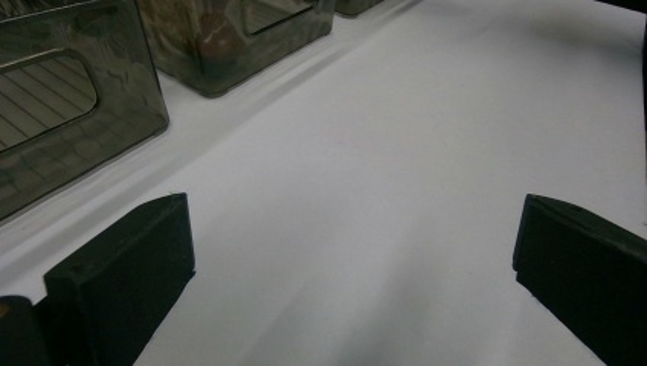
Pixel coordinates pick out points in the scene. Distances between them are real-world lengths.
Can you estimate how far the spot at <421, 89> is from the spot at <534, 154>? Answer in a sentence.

The estimated distance from the spot at <421, 89> to the spot at <534, 154> is 93 millimeters.

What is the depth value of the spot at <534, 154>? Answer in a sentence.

The spot at <534, 154> has a depth from the camera of 218 millimeters.

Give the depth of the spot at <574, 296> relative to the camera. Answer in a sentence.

The spot at <574, 296> appears at a camera distance of 71 millimeters.

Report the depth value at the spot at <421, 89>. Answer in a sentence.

The distance between the lens and the spot at <421, 89> is 259 millimeters.

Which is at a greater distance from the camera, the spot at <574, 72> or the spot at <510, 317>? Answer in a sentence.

Seen from the camera, of the spot at <574, 72> and the spot at <510, 317> the further one is the spot at <574, 72>.

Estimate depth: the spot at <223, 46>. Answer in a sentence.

From the viewpoint of this photo, the spot at <223, 46> is 206 millimeters away.

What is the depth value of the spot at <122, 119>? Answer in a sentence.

The camera sees the spot at <122, 119> at a depth of 172 millimeters.

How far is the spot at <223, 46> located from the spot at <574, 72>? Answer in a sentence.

Between the spot at <223, 46> and the spot at <574, 72>, the distance is 308 millimeters.

